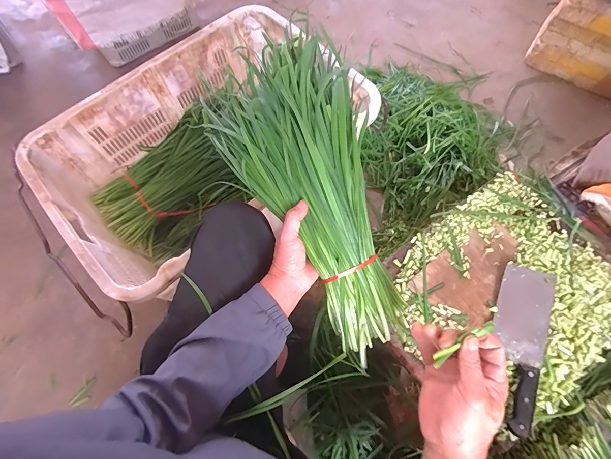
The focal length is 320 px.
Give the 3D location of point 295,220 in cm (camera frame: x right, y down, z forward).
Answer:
(-1.4, -1.3, 45.4)

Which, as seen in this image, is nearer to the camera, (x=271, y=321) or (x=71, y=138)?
(x=271, y=321)

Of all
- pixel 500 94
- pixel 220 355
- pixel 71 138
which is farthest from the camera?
pixel 500 94

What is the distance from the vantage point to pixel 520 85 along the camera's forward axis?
1.20m

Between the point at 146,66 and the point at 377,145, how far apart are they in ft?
2.30

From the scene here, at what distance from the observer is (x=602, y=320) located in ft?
1.98

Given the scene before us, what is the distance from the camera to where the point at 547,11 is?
134.3 cm

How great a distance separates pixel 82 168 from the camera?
770mm

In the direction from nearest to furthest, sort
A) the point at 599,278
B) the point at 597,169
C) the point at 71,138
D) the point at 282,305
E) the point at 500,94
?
1. the point at 282,305
2. the point at 599,278
3. the point at 71,138
4. the point at 597,169
5. the point at 500,94

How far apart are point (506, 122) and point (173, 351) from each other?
1.25 meters

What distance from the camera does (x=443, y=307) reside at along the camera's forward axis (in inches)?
23.72

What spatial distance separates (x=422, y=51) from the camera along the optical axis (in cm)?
131.3

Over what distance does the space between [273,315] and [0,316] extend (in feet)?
3.05

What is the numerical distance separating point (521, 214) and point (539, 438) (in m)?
0.52

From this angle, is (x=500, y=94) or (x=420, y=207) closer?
(x=420, y=207)

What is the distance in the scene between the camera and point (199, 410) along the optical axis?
0.39 meters

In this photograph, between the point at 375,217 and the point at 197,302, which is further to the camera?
the point at 375,217

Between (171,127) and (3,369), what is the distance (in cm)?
77.8

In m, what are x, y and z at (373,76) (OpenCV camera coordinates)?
(0.261, -0.583, 1.213)

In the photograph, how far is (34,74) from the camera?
1.20 m

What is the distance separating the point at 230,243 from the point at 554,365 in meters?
0.58

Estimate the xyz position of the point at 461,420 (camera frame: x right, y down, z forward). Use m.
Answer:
(0.154, 0.189, 0.315)

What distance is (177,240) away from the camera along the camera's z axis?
2.606 ft
